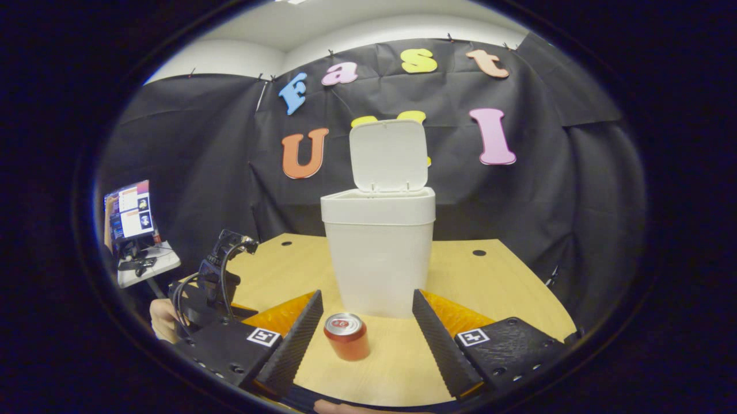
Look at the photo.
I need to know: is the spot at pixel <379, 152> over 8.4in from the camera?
Yep
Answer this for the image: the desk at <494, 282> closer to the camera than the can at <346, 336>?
Nope
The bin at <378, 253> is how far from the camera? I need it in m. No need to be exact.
0.29
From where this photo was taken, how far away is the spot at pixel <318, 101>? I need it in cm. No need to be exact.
84
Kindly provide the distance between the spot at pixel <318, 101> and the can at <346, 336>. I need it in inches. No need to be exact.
45
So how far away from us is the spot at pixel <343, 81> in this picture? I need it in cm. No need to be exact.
77
